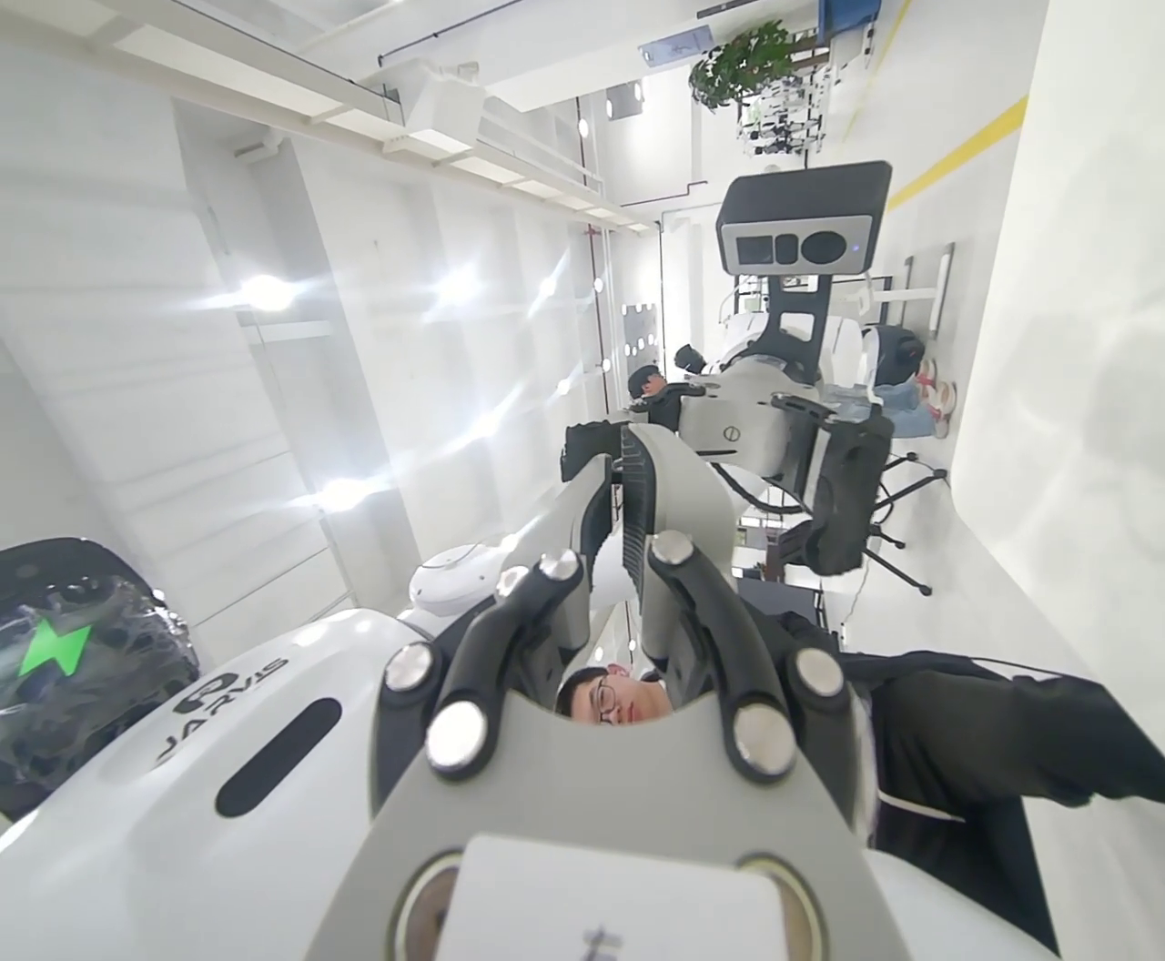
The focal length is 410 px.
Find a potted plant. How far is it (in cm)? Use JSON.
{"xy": [734, 71], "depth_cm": 388.2}
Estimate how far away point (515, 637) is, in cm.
7.4
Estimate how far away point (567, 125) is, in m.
5.793
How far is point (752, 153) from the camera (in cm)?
532.1
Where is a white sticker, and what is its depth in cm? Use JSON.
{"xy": [523, 899], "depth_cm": 4.5}
